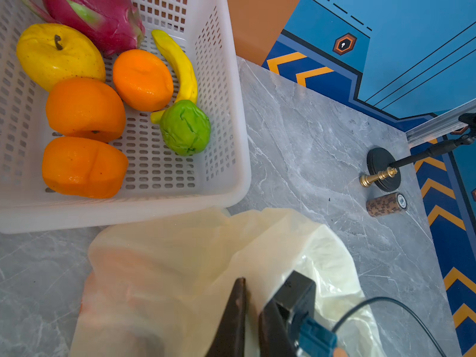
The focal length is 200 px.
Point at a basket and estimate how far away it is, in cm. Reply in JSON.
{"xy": [170, 185], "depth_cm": 29.5}
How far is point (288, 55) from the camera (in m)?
0.457
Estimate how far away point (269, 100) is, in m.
0.439
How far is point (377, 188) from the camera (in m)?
0.513
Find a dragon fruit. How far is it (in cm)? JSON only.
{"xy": [108, 20], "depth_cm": 25.6}
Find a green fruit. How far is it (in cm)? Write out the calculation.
Pixel: (184, 124)
Opposite edges: (169, 147), (201, 110)
Size in the image = √((201 − 169)² + (147 − 110)²) = 49 px
True size ≈ 6.4 cm
Distance = focal length × true size / size in the image = 200 × 6.4 / 49 = 26.1 cm
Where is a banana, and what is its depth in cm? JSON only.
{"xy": [168, 46], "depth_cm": 32.1}
